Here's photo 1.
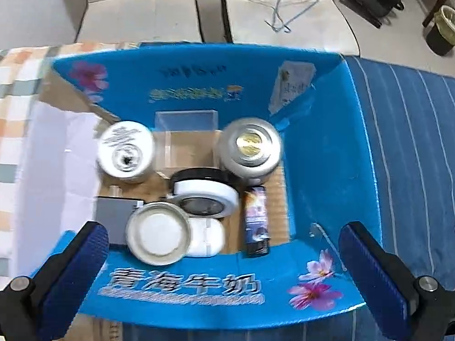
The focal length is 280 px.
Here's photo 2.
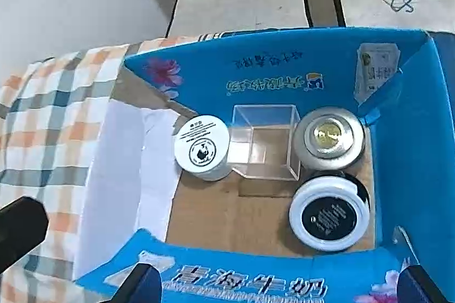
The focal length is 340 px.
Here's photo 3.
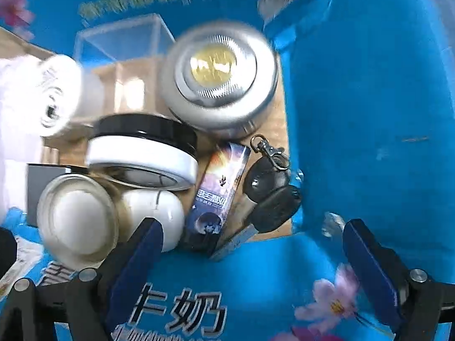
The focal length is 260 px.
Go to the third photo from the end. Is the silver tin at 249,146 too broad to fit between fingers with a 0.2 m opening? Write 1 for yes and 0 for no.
0

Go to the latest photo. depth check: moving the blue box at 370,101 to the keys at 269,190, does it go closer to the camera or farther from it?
farther

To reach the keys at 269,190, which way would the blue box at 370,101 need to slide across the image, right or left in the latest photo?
left

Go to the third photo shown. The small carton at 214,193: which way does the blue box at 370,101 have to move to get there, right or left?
left

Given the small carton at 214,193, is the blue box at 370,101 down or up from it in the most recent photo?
up

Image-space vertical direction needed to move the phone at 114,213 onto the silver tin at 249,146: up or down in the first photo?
up

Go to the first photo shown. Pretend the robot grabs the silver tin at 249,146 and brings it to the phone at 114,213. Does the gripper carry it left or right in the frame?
left

